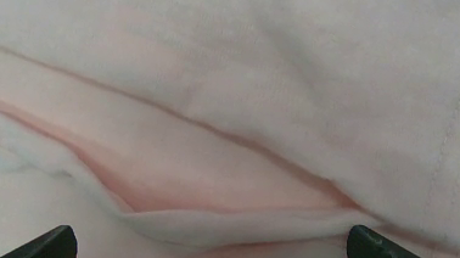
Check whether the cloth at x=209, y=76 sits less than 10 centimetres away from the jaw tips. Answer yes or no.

Yes.

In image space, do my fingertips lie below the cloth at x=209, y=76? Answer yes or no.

Yes.

